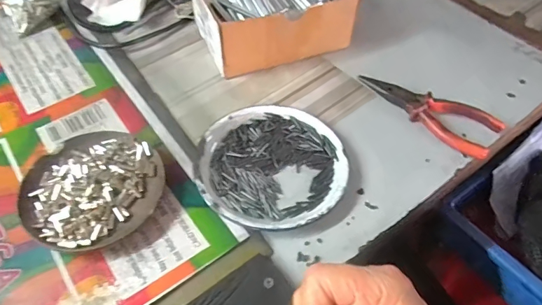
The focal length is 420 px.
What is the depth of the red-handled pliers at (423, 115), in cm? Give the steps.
Edge pixels: (357, 76), (488, 149)
True size across the line of sight: about 15.5 cm
Apparent size = sqrt((488 - 357)^2 + (149 - 76)^2) = 150 px
Distance = focal length * true size / apparent size = 420 * 15.5 / 150 = 43.4 cm
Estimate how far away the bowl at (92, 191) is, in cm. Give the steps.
Edge pixels: (18, 191), (163, 190)
True size across the line of sight: about 12.3 cm
Apparent size = sqrt((163 - 18)^2 + (191 - 190)^2) = 145 px
Distance = focal length * true size / apparent size = 420 * 12.3 / 145 = 35.6 cm
